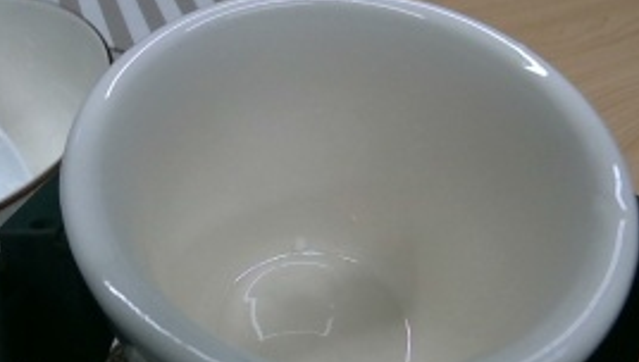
- the spot at pixel <89, 60> camera range: 18 centimeters
- d(the spot at pixel <20, 148>, the spot at pixel <346, 91>): 14 centimeters
- the spot at pixel <5, 203> depth estimate: 12 centimeters
- 3D distance between the spot at pixel <5, 203> and the spot at pixel <58, 96>: 8 centimeters
- camera-to-spot at pixel <58, 96> distance: 19 centimeters
